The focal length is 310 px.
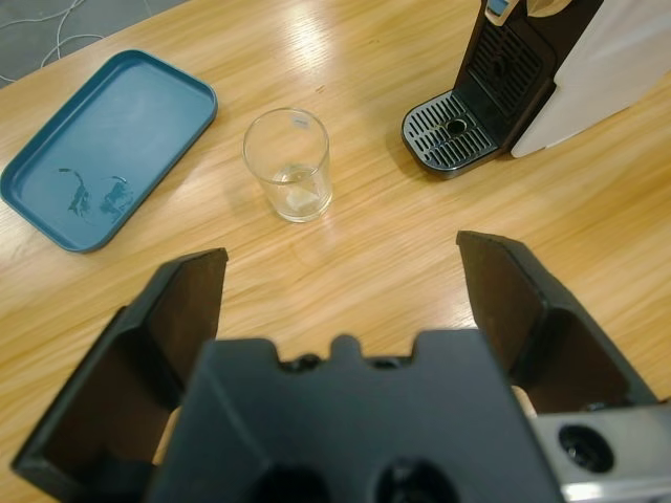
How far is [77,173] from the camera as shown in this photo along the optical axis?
13.86 inches

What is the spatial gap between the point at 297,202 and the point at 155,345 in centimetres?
22.6

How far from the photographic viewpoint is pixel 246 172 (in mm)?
345

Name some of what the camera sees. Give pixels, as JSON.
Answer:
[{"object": "empty-looking glass tumbler", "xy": [289, 163]}]

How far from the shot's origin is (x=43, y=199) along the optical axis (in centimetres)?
34.6

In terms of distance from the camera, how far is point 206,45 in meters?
0.394

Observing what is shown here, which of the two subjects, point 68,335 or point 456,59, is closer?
point 68,335

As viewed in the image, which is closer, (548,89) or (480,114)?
(548,89)

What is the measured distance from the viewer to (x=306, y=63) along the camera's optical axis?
1.247 ft

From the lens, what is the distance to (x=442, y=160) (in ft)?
1.023

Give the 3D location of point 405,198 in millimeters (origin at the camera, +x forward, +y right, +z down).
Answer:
(329, 66, -77)

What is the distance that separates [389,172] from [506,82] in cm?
12.8

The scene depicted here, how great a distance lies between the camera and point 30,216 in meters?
0.339

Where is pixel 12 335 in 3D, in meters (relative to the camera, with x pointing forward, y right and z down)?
(0.308, -0.338, 0.066)

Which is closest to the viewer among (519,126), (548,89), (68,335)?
(548,89)

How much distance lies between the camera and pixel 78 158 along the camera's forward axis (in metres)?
0.357

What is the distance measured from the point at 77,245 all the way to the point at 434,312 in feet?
1.245

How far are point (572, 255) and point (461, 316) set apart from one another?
5.05 inches
